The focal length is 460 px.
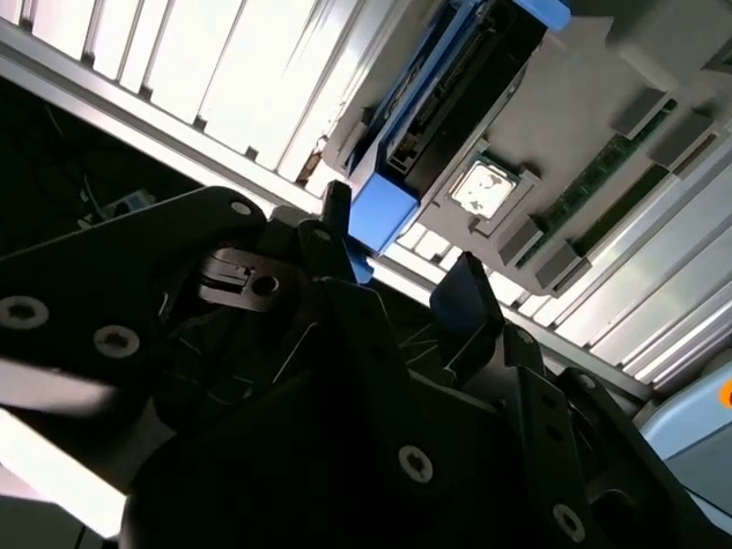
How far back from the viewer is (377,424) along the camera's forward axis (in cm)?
6.7

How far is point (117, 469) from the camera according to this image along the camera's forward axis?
0.06 m

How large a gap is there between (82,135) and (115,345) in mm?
1347

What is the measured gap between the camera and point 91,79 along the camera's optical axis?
0.30 m

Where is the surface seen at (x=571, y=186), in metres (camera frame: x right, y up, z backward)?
(0.141, 0.060, -0.313)

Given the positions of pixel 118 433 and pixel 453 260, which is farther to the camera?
pixel 453 260

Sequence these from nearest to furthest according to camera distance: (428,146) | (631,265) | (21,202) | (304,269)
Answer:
(304,269)
(428,146)
(631,265)
(21,202)

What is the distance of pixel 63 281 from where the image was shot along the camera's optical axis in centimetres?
6.8

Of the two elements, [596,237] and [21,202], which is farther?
[21,202]

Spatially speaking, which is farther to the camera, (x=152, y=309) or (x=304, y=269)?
(x=304, y=269)

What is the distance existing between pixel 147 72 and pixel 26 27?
0.257 ft

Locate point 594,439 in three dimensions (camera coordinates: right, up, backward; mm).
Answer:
(52, -38, -104)

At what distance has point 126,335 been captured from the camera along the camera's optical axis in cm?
6.5

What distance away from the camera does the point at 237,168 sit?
32.9 cm

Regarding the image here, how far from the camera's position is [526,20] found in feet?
0.45

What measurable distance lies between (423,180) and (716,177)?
27.0cm

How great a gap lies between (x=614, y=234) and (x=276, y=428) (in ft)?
1.02

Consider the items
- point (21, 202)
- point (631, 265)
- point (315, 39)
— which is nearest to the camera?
point (315, 39)

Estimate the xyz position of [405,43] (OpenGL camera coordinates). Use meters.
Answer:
(0.024, 0.142, -0.278)

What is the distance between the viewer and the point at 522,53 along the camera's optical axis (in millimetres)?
143

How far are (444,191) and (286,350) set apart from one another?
236 millimetres

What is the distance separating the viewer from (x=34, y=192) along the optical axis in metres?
1.24

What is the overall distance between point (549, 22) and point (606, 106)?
0.19 metres
